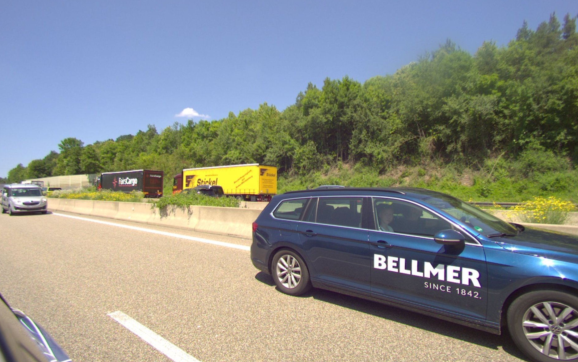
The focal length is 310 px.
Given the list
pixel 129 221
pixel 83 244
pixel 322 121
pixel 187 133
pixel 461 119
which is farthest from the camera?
pixel 187 133

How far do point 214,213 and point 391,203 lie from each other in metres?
7.40

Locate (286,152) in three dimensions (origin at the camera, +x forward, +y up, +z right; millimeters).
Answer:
(44055, 3992, -394)

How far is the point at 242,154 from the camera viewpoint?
166 feet

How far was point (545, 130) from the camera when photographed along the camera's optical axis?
1114 inches

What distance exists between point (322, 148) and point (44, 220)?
3420cm

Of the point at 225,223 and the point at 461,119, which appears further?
the point at 461,119

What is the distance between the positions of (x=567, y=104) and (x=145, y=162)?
78.7 meters

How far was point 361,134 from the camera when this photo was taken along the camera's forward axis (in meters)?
38.8

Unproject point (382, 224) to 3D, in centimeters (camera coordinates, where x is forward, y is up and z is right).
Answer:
(445, -61, 134)

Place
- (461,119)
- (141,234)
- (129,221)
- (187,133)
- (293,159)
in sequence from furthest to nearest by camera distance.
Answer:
(187,133), (293,159), (461,119), (129,221), (141,234)

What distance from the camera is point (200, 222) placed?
34.4 feet

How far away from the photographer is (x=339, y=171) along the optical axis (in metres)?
41.0

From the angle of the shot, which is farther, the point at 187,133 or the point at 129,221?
the point at 187,133

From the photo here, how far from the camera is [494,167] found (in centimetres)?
2927

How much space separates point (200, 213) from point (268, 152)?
36869 mm

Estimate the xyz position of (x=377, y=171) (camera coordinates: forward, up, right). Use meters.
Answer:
(36.43, 1.12, 10.44)

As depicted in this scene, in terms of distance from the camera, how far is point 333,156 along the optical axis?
42006 mm

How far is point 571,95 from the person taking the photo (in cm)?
2585

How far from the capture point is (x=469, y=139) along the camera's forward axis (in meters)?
35.3

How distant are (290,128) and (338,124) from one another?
8.19 metres

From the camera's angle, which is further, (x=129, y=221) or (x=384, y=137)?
(x=384, y=137)

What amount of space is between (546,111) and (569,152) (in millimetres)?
4566
